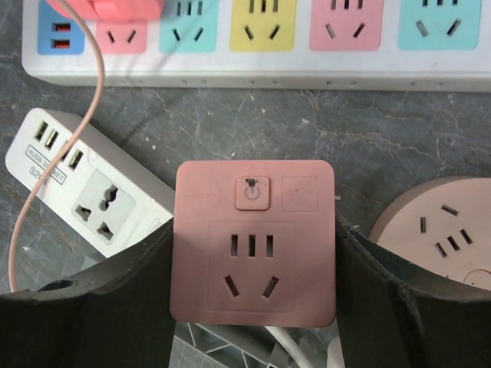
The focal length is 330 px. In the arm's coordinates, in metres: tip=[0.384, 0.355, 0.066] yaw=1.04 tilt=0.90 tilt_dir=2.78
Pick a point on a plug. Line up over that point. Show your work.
Plug: pixel (253, 258)
Where the gripper would land: (256, 222)
Error right in the image ≈ 0.007 m
Error up in the image ≈ -0.008 m
Image right, in the arm's axes = (cos(yaw), sin(yaw)) = (cos(1.04), sin(1.04)) = (0.506, 0.862)
Image up, in the arm's axes = (-sin(yaw), cos(yaw)) = (-0.862, 0.506)
Move = error right × image right + error up × image up = 0.007 × (0.506, 0.862) + (-0.008) × (-0.862, 0.506) = (0.010, 0.002) m
Goal = tip + move = (0.384, 0.355) + (0.010, 0.002) = (0.394, 0.357) m
Distance to move = √(0.010² + 0.002²) = 0.010 m
Lined up before moving (within 0.02 m)? 0.010 < 0.02, so yes
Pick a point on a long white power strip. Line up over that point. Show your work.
Long white power strip: pixel (461, 45)
Where the gripper would land: (256, 222)
Error right in the image ≈ 0.091 m
Error up in the image ≈ 0.080 m
Image right, in the arm's axes = (cos(yaw), sin(yaw)) = (cos(1.04), sin(1.04)) = (0.506, 0.862)
Image up, in the arm's axes = (-sin(yaw), cos(yaw)) = (-0.862, 0.506)
Move = error right × image right + error up × image up = 0.091 × (0.506, 0.862) + 0.080 × (-0.862, 0.506) = (-0.023, 0.119) m
Goal = tip + move = (0.384, 0.355) + (-0.023, 0.119) = (0.361, 0.474) m
Distance to move = √((-0.023)² + 0.119²) = 0.121 m
Lined up before moving (within 0.02 m)? 0.121 ≥ 0.02, so no
